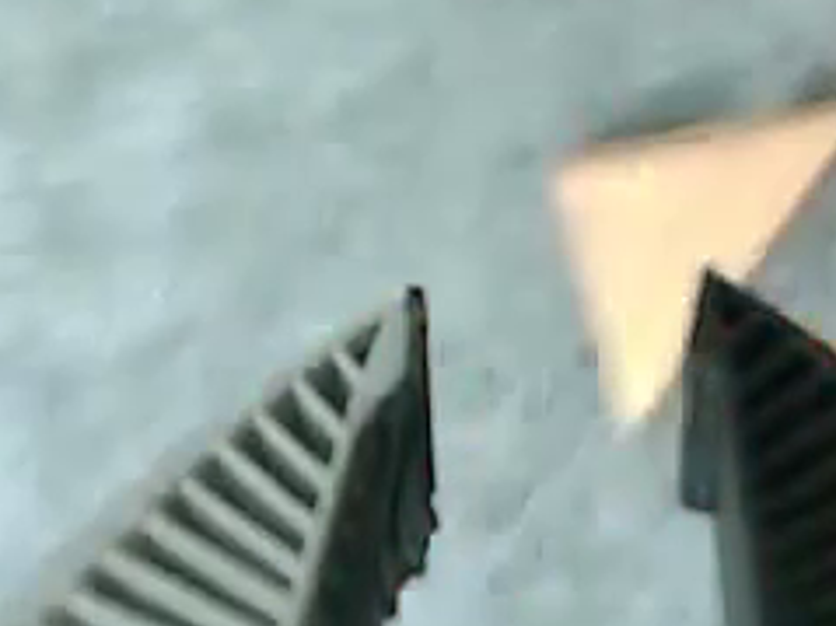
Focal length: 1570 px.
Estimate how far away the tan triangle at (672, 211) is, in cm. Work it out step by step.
True size ≈ 2.3 cm
Endpoints: (584, 147), (754, 270)
Apparent size = sqrt((754 - 584)^2 + (270 - 147)^2) = 210 px
Distance = focal length * true size / apparent size = 1570 * 2.3 / 210 = 17.2 cm
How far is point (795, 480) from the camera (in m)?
0.105
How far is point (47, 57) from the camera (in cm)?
18.0
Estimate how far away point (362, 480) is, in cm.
10.5
